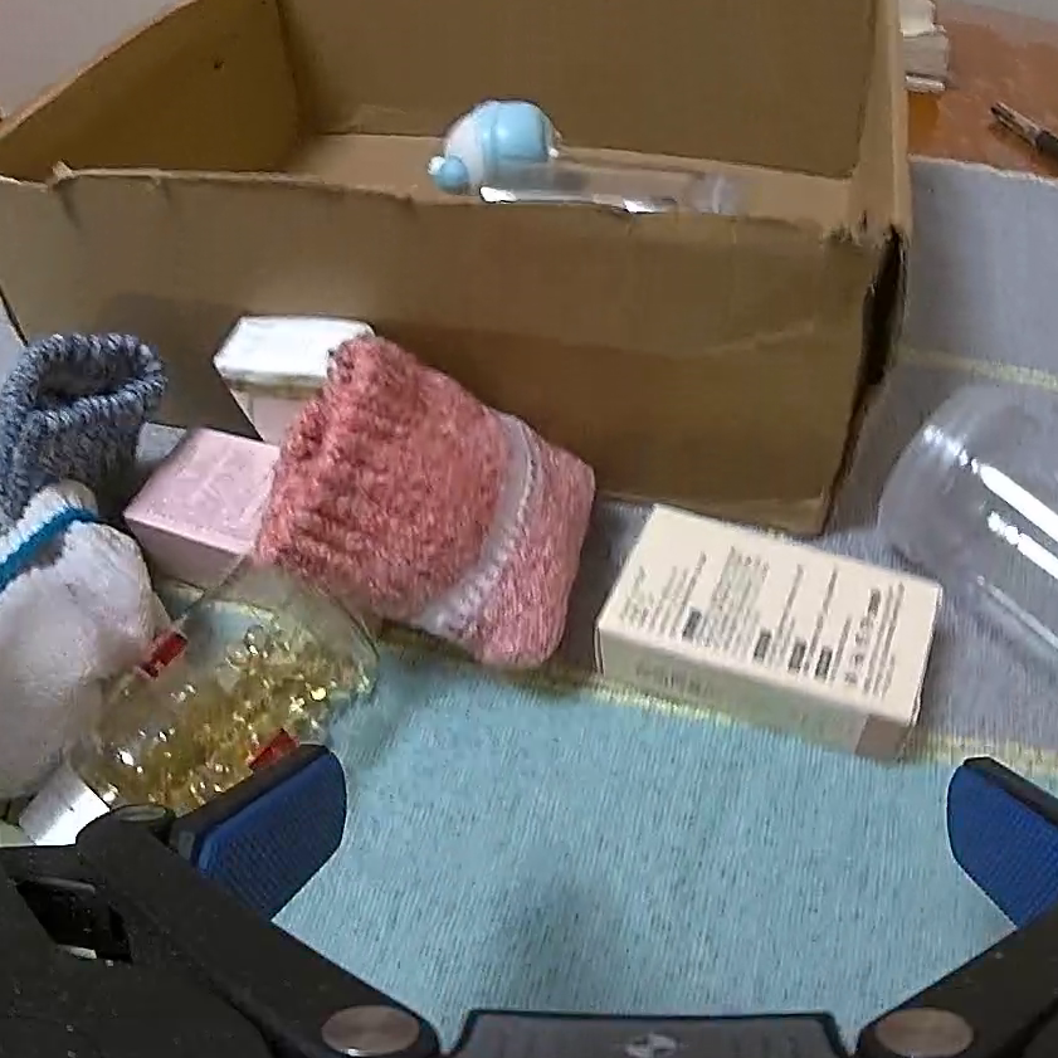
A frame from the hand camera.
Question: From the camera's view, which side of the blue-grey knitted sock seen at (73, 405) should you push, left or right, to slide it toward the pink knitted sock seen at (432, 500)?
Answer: left

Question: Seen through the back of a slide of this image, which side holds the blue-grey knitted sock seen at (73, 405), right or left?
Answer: right

